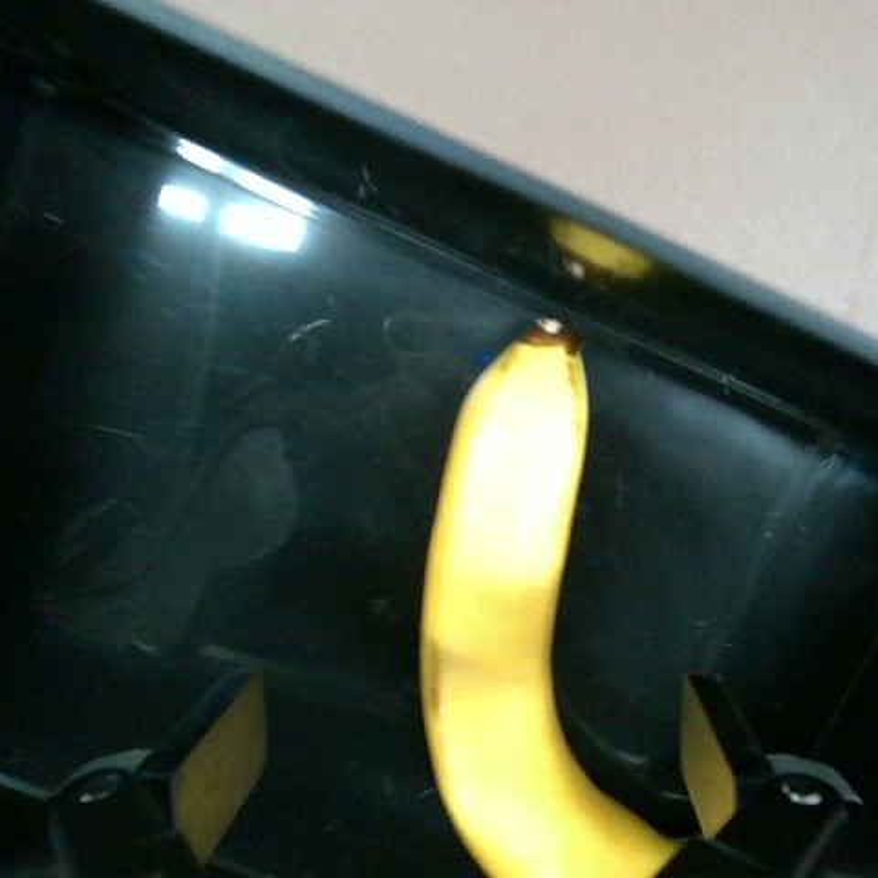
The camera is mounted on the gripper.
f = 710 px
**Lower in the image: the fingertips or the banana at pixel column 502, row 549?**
In the image, the fingertips appear lower than the banana at pixel column 502, row 549.

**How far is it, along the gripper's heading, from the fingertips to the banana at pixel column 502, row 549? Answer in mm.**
The banana at pixel column 502, row 549 is 22 mm ahead.

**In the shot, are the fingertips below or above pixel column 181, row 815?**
In the shot, the fingertips are above pixel column 181, row 815.

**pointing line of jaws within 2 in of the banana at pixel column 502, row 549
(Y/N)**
Y.

